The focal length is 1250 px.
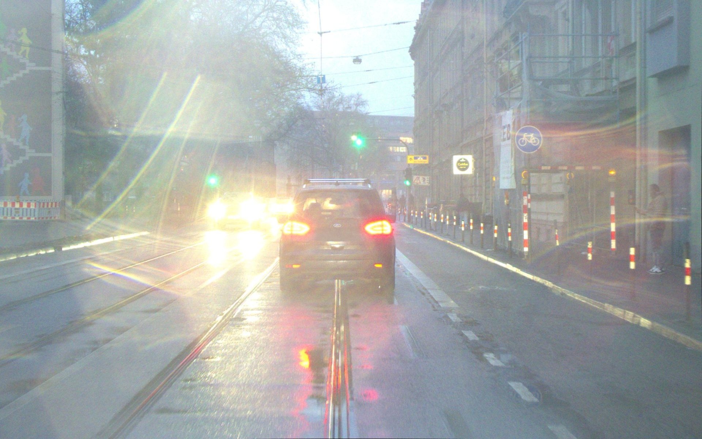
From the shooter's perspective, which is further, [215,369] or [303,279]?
[303,279]

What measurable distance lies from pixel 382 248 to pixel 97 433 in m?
11.0

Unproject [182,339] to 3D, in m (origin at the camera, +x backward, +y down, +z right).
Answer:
(-13.51, 1.33, -1.79)

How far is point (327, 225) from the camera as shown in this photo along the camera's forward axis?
18889 mm

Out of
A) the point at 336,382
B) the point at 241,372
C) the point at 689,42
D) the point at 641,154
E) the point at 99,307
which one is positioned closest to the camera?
the point at 241,372

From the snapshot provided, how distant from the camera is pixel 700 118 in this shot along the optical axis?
78.7 feet

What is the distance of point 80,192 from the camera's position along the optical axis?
230ft

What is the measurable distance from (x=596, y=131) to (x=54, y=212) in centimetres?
3415

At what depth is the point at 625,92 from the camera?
97.8 ft

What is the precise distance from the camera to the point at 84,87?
59.2m

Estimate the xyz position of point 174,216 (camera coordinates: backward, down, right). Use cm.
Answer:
(-6061, 8, -842)

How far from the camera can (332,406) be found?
18.7 metres

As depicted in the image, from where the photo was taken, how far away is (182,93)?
60904 mm

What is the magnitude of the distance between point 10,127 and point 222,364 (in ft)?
172

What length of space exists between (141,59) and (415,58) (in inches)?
1086

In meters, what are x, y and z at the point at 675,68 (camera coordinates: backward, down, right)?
(-24.83, -2.88, 6.47)

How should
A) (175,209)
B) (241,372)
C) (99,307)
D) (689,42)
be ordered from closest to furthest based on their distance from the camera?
(241,372) → (99,307) → (689,42) → (175,209)

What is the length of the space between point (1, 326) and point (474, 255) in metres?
14.8

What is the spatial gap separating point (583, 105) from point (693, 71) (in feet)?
15.6

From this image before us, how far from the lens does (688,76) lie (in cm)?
2486

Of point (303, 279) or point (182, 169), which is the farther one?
point (182, 169)

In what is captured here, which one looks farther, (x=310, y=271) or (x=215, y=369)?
(x=310, y=271)

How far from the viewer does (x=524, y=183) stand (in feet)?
101
